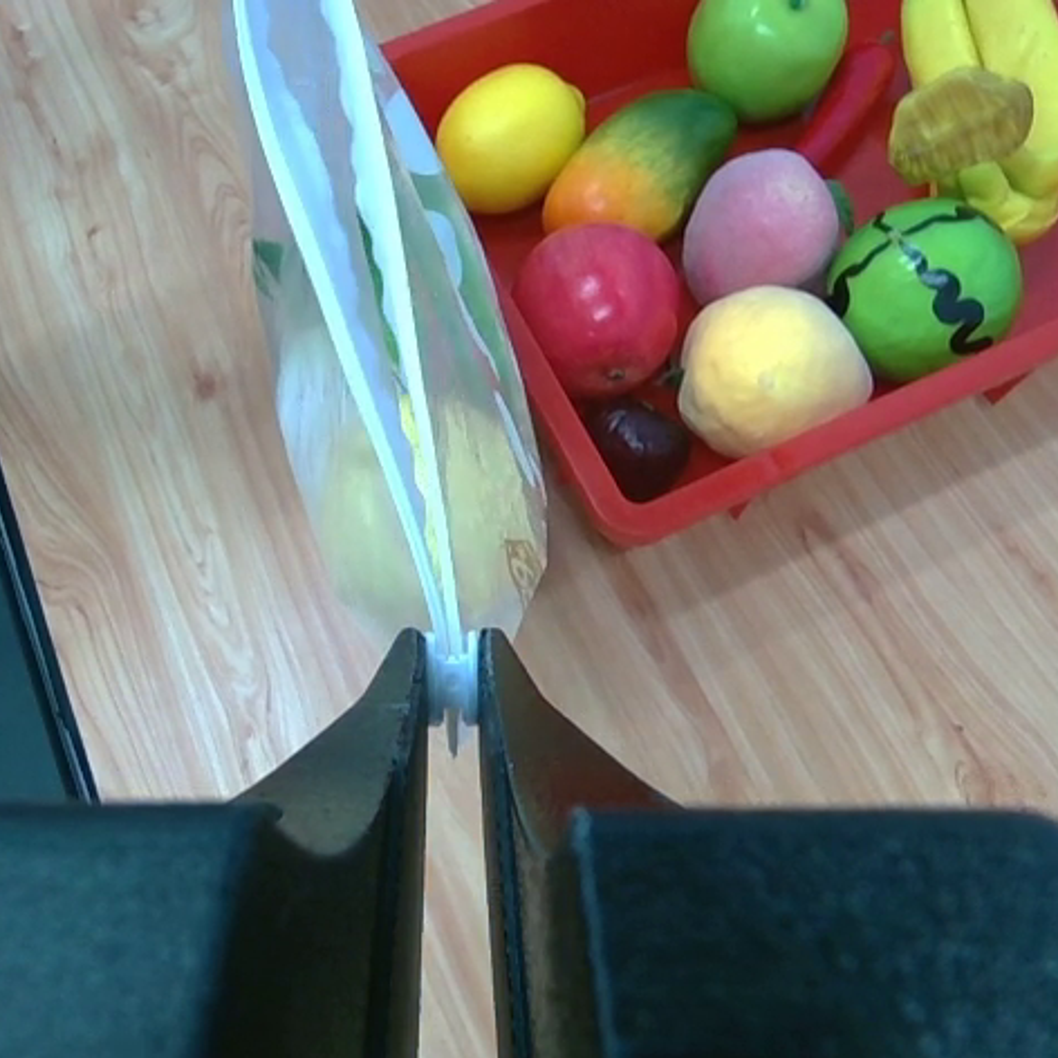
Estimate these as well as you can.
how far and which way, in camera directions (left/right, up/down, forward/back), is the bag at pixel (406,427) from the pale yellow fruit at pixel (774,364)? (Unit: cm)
13.9 cm left, 5.4 cm down, 22.1 cm back
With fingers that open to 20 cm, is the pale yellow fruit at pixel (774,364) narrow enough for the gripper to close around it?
Yes
